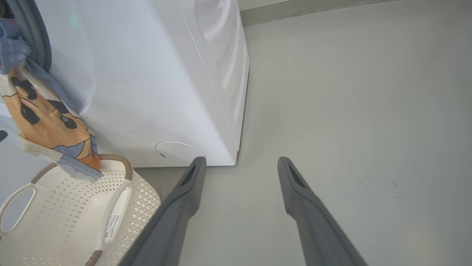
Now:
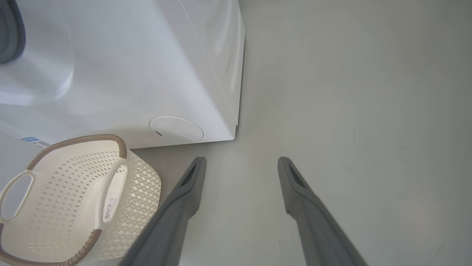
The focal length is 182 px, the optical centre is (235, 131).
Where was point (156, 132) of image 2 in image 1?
[161, 154]
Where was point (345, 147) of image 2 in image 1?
[340, 180]
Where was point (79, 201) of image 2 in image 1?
[77, 217]
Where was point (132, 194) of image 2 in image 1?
[134, 215]
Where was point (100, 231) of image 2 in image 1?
[101, 252]
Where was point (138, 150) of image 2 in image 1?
[141, 171]
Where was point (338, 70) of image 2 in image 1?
[335, 104]
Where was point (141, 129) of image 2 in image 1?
[146, 151]
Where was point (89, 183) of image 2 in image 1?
[88, 199]
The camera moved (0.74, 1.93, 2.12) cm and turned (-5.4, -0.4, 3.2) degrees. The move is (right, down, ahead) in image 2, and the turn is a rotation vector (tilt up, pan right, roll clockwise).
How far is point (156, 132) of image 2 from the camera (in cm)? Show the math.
In image 1: (161, 154)
Lens distortion: small
With the camera's turn undone = (161, 154) rotated by (5.4, 0.4, -3.2) degrees = (164, 141)
Shift in y = 141 - 132 = 9 px, too small to triangulate
Estimated depth ~ 38.1 cm
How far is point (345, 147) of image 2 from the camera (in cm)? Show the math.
In image 1: (340, 180)
Lens distortion: small
With the camera's turn undone = (340, 180) rotated by (5.4, 0.4, -3.2) degrees = (342, 156)
Shift in y = 156 - 147 = 9 px, too small to triangulate
Estimated depth ~ 32.7 cm
